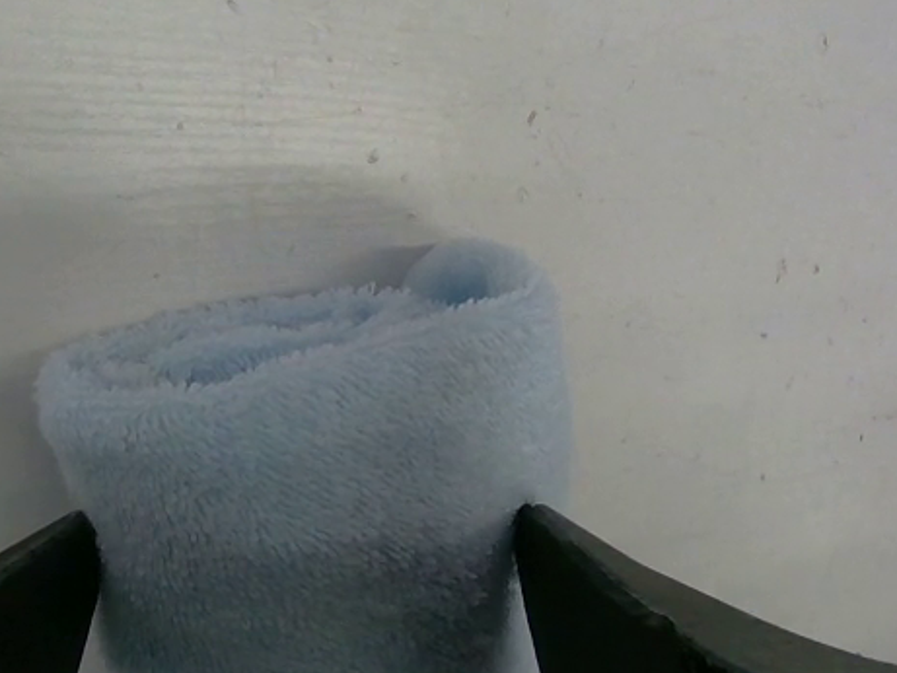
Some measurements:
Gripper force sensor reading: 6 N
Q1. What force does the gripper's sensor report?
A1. 6 N

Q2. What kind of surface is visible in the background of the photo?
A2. A white, scuffed flat surface

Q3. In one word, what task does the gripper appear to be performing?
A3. Grasping

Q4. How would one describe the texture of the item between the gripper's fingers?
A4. Soft and fuzzy

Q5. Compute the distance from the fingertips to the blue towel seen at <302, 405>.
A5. About 3.2 cm.

